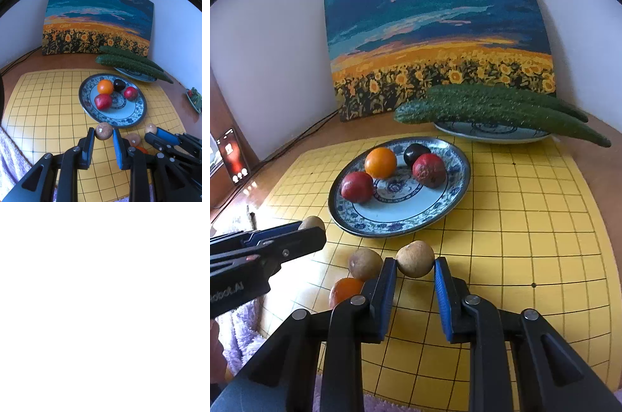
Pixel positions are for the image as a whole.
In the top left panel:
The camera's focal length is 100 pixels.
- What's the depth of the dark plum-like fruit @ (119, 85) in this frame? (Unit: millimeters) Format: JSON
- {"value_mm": 209}
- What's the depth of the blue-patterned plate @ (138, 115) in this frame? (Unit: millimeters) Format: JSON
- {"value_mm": 182}
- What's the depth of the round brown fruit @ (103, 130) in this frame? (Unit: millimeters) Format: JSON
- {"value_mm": 111}
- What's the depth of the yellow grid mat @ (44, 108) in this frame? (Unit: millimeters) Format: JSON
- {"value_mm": 160}
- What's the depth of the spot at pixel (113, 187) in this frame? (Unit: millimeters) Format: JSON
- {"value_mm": 97}
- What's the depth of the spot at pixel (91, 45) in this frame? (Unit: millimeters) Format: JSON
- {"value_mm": 337}
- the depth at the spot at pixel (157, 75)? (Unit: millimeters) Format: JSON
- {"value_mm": 258}
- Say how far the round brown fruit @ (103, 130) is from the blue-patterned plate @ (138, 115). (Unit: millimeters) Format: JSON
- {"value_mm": 101}
